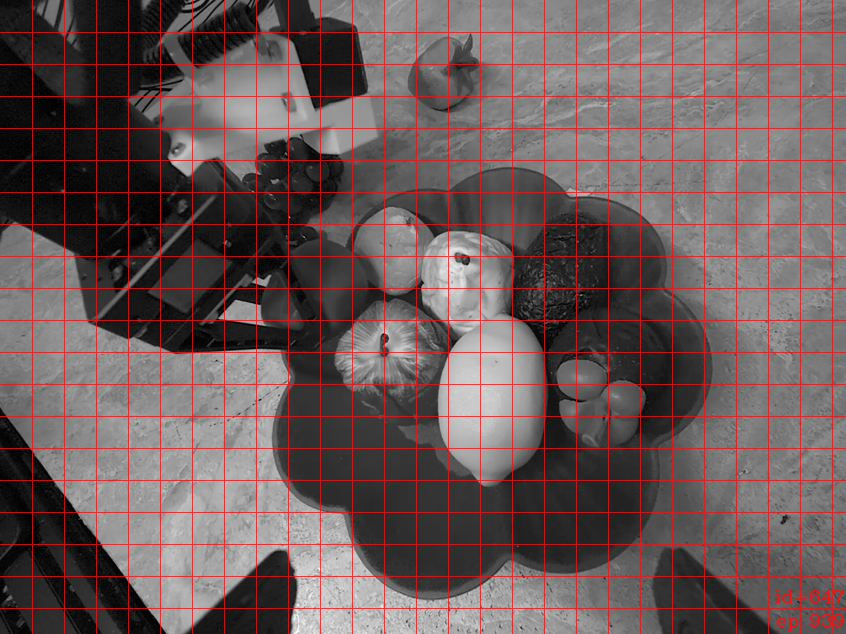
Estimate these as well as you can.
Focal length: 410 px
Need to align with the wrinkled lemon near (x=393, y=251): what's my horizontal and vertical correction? The move is 5.0 cm to the left and 1.7 cm up.
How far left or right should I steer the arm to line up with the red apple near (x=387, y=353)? Roughly 4.7 cm to the left.
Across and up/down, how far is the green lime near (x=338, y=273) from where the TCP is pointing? 7.9 cm to the left and 1.2 cm up, then it's aligned.
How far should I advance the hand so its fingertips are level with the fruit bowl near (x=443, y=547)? 8.1 cm ahead.
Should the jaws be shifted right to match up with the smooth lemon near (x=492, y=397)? Yes.
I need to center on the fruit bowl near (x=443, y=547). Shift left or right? My answer: left.
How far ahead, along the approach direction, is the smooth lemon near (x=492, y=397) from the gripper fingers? Roughly 11.7 cm ahead of the tips.
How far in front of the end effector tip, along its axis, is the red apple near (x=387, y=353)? 14.0 cm from the fingertips.
